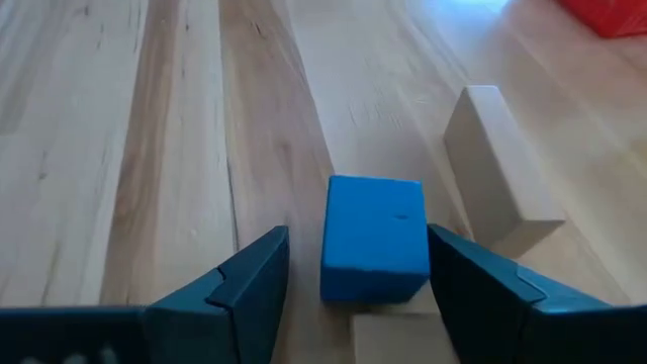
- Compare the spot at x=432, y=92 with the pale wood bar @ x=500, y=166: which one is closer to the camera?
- That would be the pale wood bar @ x=500, y=166.
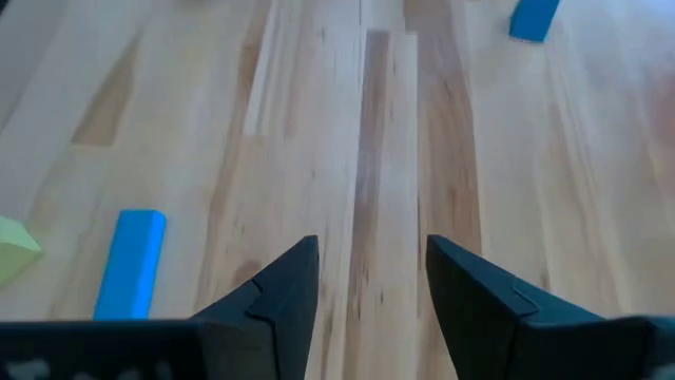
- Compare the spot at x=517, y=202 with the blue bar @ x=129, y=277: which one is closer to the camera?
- That would be the blue bar @ x=129, y=277.
